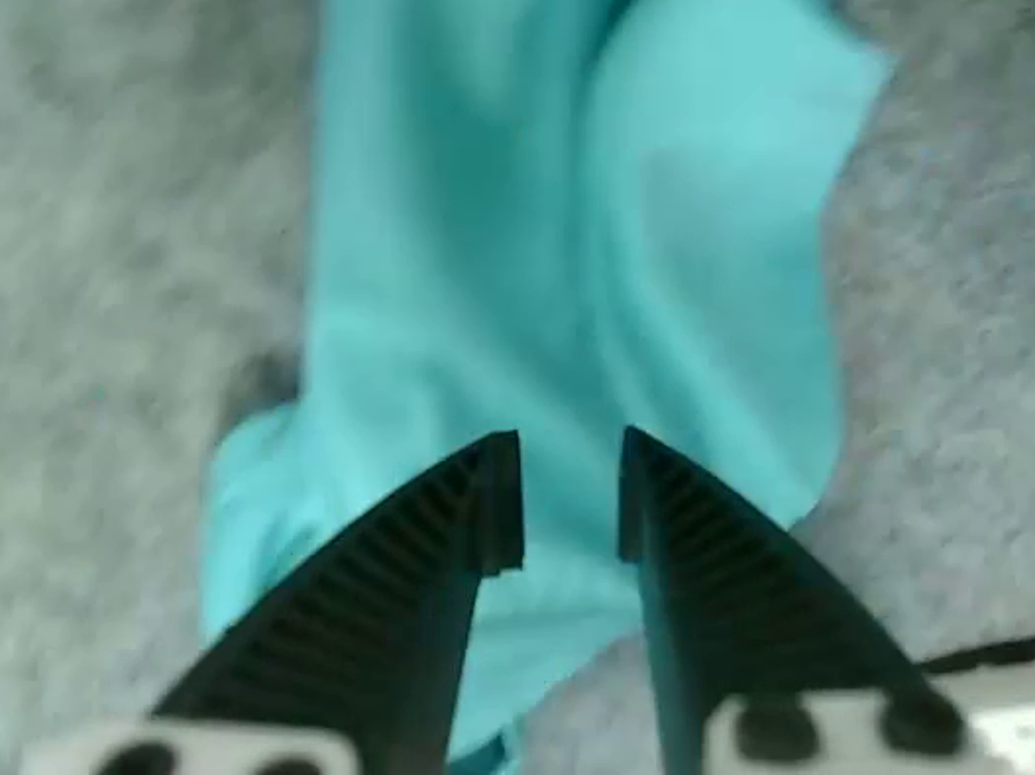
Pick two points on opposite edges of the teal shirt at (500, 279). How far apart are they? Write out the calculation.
True span ≈ 12.1 cm
Edges: (310, 256), (827, 321)
Span in pixels = sqrt((827 - 310)^2 + (321 - 256)^2) = 521 px
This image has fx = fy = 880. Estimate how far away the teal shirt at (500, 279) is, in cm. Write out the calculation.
Depth = focal length * true span / span in pixels = 880 * 12.1 / 521 = 20.4 cm
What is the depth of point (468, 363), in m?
0.208
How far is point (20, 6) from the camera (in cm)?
20.0
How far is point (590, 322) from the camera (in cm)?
20.9
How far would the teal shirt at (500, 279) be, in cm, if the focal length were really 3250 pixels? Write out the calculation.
Depth = focal length * true span / span in pixels = 3250 * 12.1 / 521 = 75.5 cm
